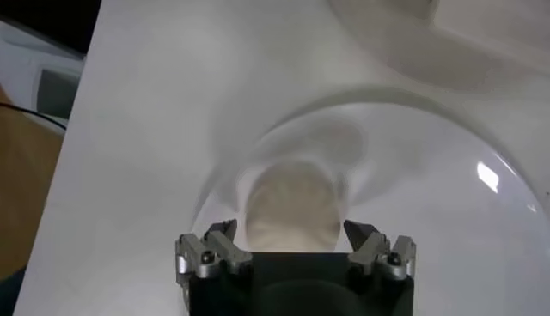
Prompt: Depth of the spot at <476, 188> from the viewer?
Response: 24.6 cm.

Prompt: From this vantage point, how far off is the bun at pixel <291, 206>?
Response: 22.5 cm.

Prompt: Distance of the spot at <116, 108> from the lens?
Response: 26.3 cm.

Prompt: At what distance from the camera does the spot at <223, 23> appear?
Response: 26.9 cm.

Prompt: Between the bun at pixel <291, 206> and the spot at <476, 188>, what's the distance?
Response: 16.6 cm.

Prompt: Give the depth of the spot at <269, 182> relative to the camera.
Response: 23.5 cm.

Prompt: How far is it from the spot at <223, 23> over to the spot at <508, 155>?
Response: 29.6 cm.

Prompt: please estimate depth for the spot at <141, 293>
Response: 25.2 cm.

